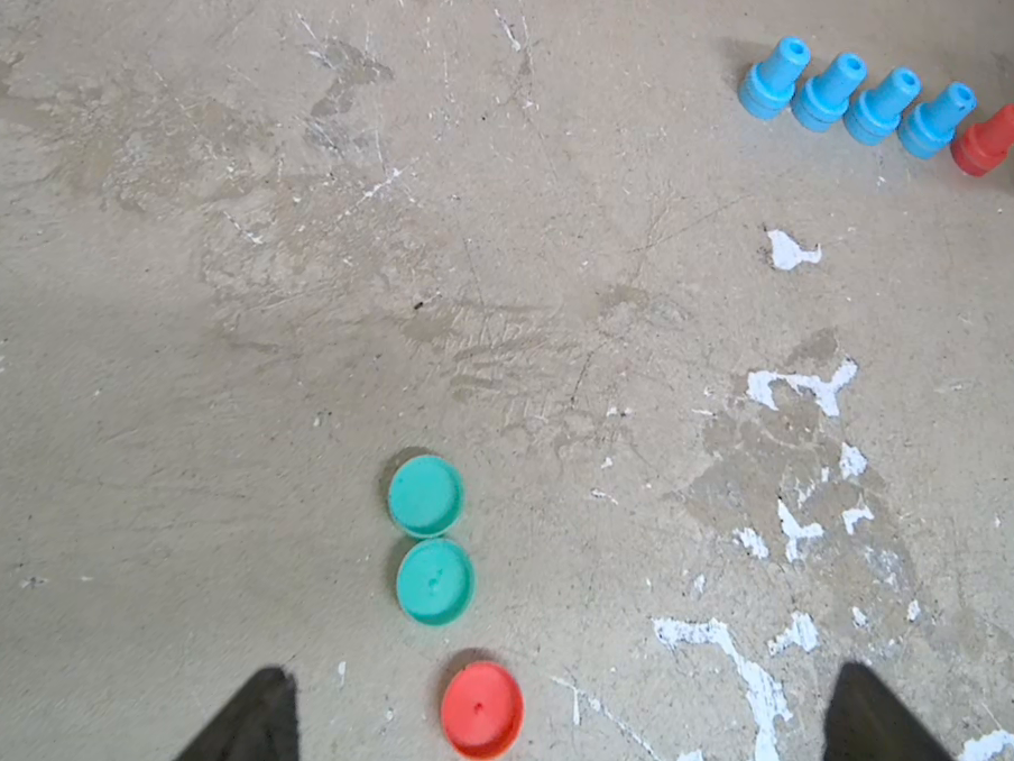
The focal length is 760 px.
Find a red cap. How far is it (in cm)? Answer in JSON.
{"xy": [482, 707], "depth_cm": 24.6}
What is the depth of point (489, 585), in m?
0.265
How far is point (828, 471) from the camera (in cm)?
32.6
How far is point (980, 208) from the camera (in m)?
0.429
